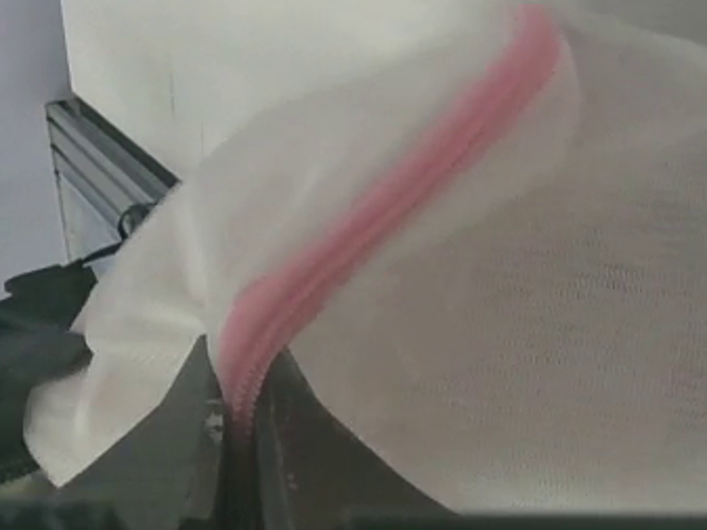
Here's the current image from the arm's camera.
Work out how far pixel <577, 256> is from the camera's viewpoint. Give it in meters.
0.184 m
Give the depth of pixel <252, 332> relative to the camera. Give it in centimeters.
11.4 cm
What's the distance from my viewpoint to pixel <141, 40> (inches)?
21.5 in
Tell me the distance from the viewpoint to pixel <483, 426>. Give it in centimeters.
17.7 cm
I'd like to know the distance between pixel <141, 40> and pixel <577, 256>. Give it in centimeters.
43.9 cm
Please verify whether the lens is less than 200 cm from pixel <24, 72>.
yes
